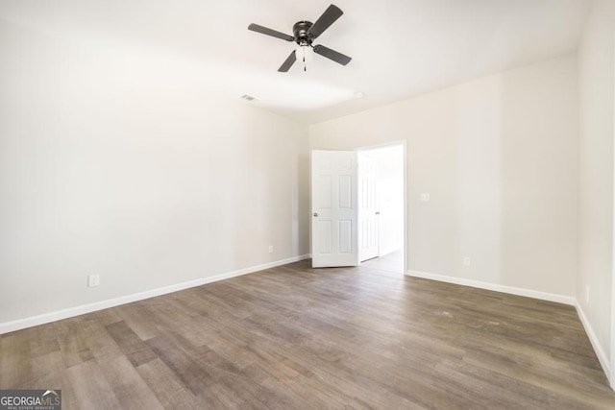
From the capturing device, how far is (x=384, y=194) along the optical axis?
6.12m

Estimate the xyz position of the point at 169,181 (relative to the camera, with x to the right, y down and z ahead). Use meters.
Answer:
(-1.82, -0.30, 3.39)

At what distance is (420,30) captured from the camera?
238cm

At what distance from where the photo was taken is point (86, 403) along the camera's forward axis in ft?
4.98

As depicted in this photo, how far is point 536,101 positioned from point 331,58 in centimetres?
252

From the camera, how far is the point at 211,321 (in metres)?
2.57

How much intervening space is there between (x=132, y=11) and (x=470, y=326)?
4074mm

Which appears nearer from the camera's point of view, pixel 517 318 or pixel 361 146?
pixel 517 318

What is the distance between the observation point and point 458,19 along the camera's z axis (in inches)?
88.2

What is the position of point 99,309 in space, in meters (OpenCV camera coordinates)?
(-2.30, 1.16, 2.84)

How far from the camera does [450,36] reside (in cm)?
246

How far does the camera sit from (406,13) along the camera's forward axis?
217cm

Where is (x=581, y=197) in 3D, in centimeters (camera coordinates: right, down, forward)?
(276, -8, 259)

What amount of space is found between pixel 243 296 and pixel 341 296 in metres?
1.23

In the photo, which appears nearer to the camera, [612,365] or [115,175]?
[612,365]

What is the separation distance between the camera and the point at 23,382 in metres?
1.69

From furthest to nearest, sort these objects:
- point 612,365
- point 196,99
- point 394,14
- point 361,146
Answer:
1. point 361,146
2. point 196,99
3. point 394,14
4. point 612,365

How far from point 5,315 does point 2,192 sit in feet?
3.68

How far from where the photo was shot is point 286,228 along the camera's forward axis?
496cm

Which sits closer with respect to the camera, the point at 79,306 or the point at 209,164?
the point at 79,306

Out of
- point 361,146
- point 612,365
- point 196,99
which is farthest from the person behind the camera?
point 361,146

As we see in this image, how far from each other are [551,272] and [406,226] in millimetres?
1697

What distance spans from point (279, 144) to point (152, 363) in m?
3.78
